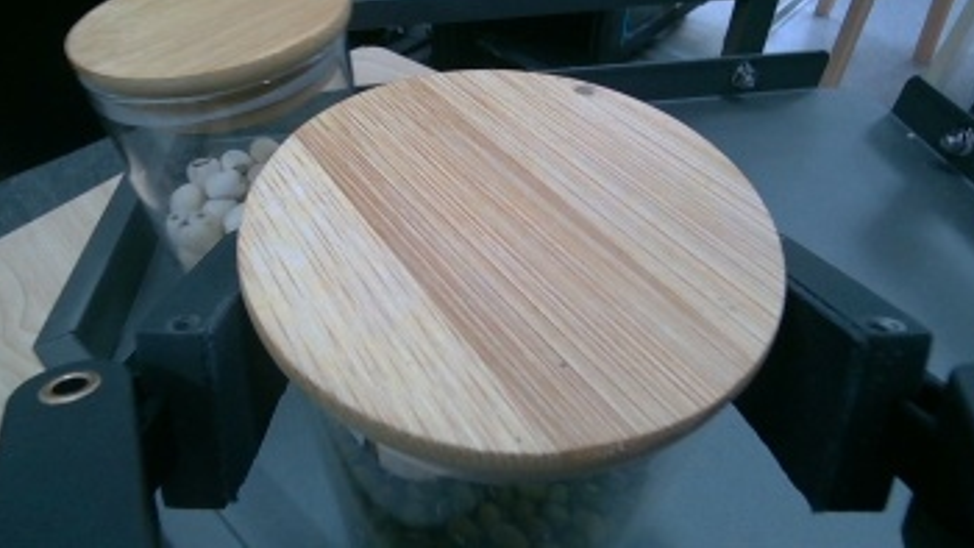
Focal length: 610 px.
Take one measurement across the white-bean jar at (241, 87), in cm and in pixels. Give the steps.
Physical size: about 5.6 cm
Edges: (120, 148), (344, 36)
Size in the image = sqrt((344 - 120)^2 + (148 - 36)^2) = 250 px
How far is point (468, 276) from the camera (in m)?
0.06
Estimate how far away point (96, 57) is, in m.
0.12
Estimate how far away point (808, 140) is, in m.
0.23
